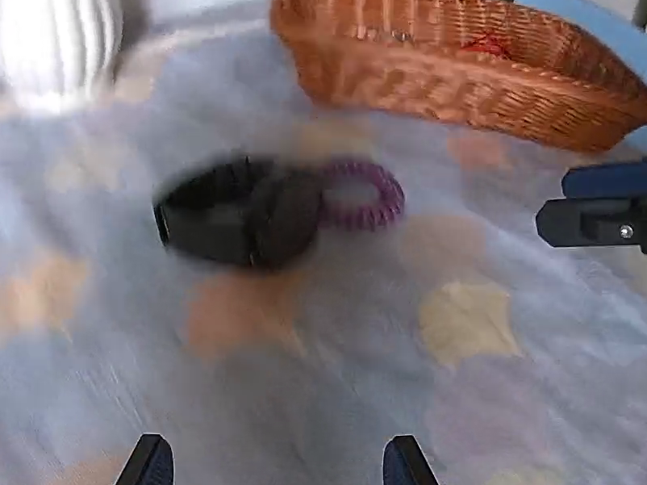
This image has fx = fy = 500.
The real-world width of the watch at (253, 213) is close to 2.8 inches.
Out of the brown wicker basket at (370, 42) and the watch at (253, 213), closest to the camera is the watch.
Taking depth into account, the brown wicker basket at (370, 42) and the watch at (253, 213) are 5.5 inches apart.
